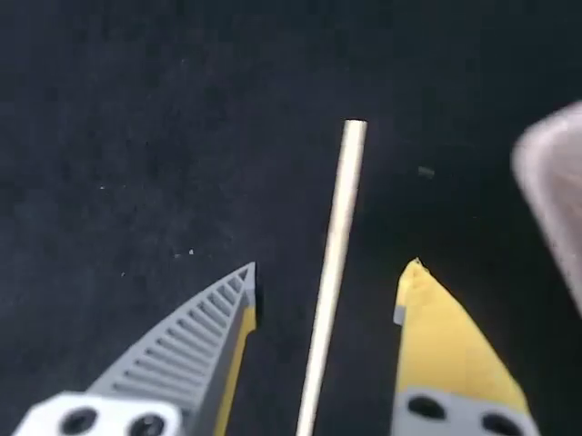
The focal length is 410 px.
> distance from camera to the loose chopstick near <338, 209> in mm? Format: JSON
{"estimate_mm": 187}
> Guess how far point <75, 139> is from the lens. Answer in mm. Format: JSON
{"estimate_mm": 191}
> Give me the depth of point <436, 233>. Answer in mm. Format: JSON
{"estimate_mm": 186}
> For this image, determine the depth of point <98, 262>. Answer in mm. Format: JSON
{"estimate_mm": 194}
